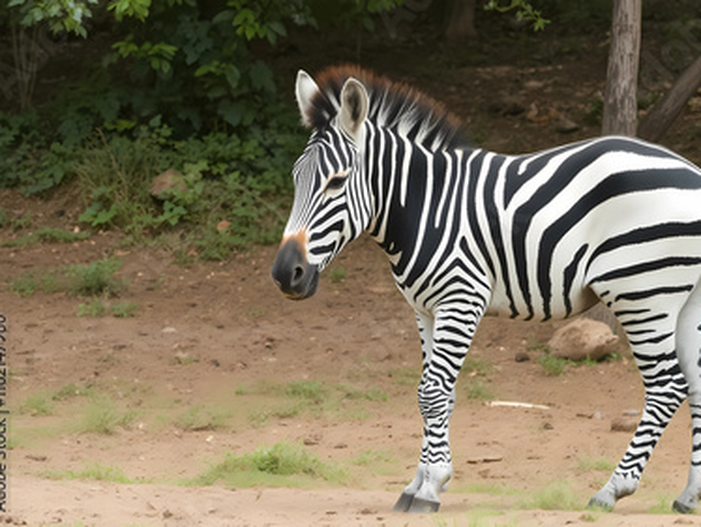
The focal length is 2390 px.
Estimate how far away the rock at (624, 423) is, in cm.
1582.0
